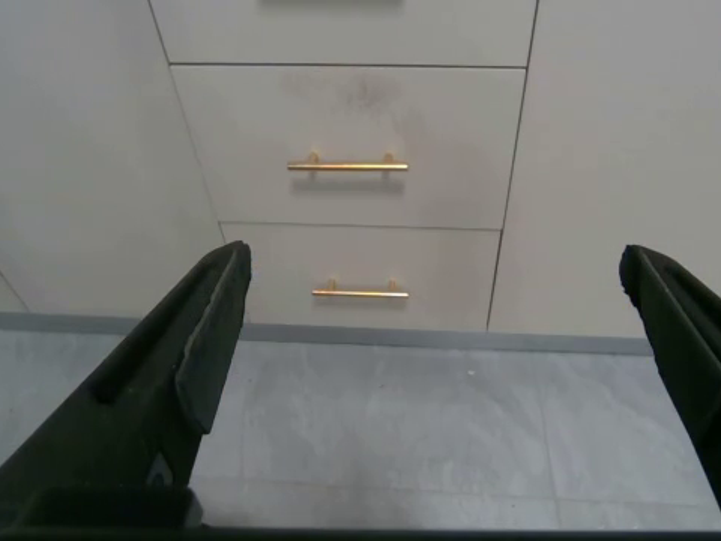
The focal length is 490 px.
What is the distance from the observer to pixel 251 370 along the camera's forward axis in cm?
93.8

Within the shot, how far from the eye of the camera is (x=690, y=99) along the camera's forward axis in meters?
0.544

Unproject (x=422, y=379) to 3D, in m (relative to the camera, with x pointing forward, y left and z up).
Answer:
(0.873, -0.113, -0.195)

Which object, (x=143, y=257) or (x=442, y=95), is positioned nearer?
(x=442, y=95)

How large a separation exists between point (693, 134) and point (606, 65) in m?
0.158

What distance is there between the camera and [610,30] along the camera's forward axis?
1.647 feet

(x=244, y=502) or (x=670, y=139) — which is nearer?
(x=670, y=139)

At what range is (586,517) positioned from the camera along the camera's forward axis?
0.694 metres

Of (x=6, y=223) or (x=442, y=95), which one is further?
(x=6, y=223)

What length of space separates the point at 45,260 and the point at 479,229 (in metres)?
0.708

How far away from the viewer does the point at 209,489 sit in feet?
2.576

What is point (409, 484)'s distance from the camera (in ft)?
2.485

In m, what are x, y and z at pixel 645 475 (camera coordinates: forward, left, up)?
(0.719, -0.440, -0.318)

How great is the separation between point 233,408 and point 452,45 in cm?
68.5

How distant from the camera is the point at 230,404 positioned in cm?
88.9

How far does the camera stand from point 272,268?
0.793 meters

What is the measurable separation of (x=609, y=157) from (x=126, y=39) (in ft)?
1.937

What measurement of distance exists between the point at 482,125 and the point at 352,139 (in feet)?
0.534

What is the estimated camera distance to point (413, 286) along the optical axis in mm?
796

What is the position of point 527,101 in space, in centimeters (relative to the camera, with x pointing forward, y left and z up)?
(56.5, -19.9, 20.1)

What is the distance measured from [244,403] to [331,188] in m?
0.439
